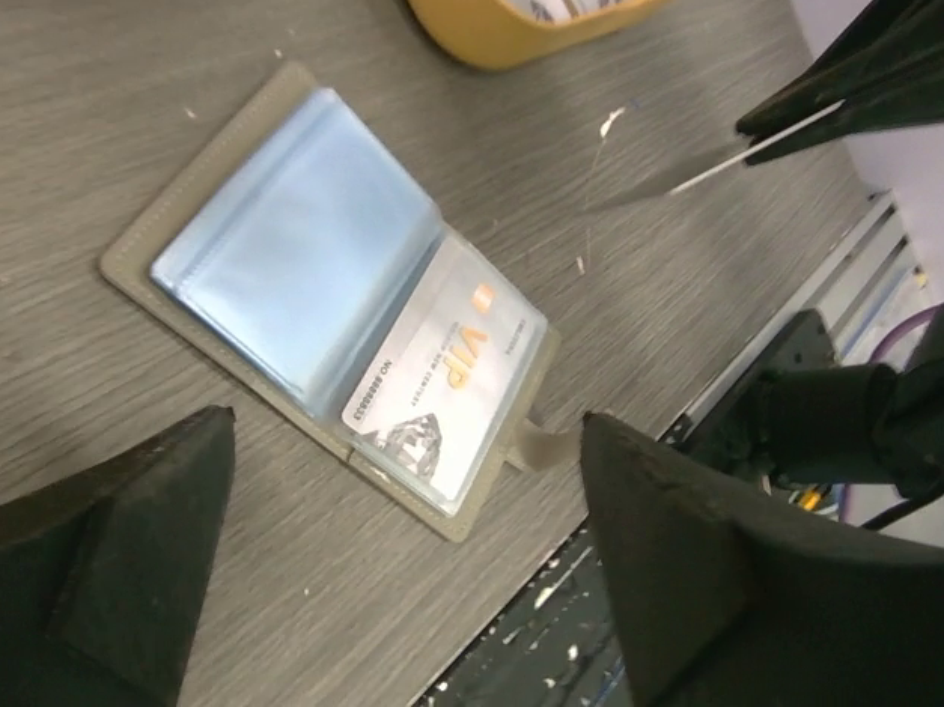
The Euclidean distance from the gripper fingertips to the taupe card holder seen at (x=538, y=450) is 143 mm.
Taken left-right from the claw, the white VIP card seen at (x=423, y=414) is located 5 mm to the right.
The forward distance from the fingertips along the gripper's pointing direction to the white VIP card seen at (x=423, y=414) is 52 mm.
